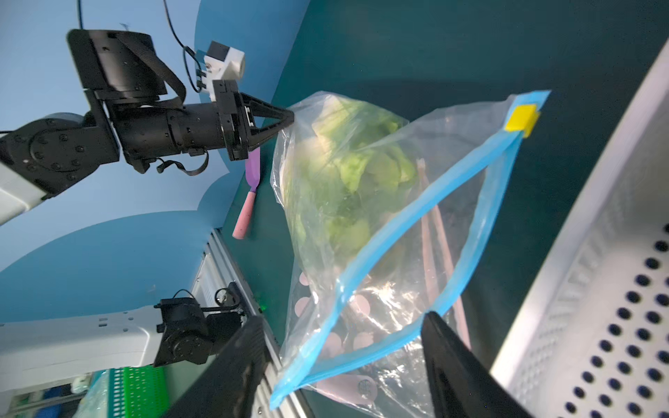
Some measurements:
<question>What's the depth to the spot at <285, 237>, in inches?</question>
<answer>Depth: 17.5 in.</answer>
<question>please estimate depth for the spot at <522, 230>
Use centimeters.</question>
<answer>About 20.6 cm.</answer>
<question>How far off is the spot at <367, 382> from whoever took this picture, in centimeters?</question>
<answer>The depth is 27.1 cm.</answer>
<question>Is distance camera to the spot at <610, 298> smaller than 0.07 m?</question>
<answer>no</answer>
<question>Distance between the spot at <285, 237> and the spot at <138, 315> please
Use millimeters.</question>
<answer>Roughly 236 mm.</answer>
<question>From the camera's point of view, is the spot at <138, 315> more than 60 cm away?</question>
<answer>no</answer>
